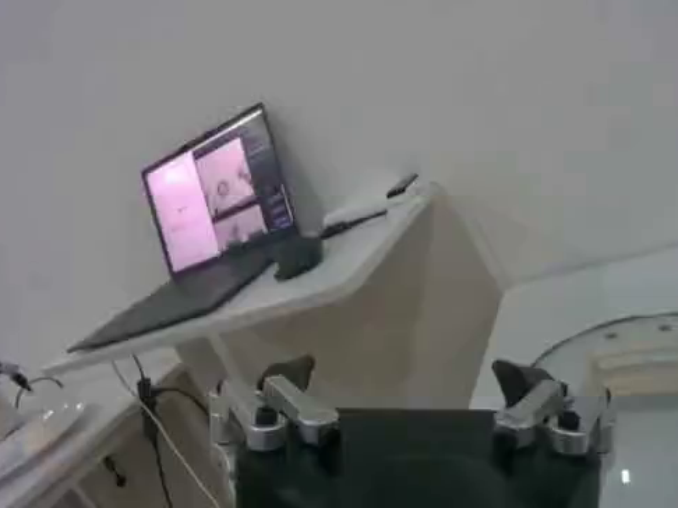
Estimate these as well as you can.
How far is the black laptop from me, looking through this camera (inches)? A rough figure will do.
37 in
